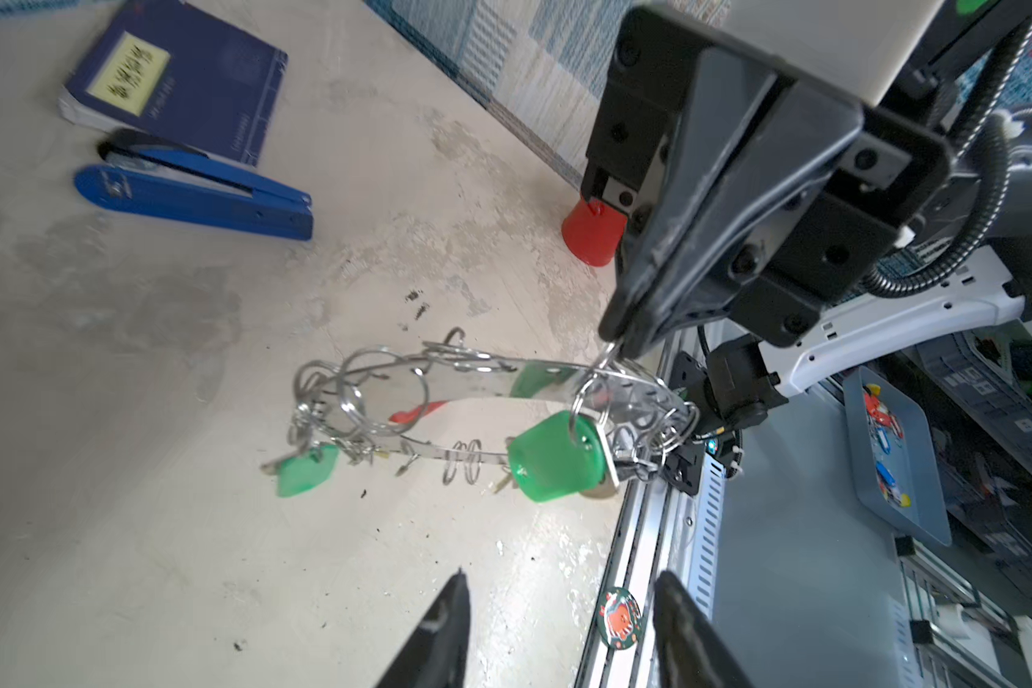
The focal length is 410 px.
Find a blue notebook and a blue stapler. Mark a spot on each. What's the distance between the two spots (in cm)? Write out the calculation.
Blue notebook: at (175, 74), depth ≈ 39.8 cm
Blue stapler: at (154, 176), depth ≈ 33.0 cm
Gap across the image ≈ 12.9 cm
Depth gap = 39.8 − 33.0 = 6.8 cm
Total distance = √(gap across the image² + depth gap²) = √(12.9² + 6.8²) = 14.6 cm
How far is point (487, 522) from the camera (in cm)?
37.4
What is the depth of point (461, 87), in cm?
71.2
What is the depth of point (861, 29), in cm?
11.3
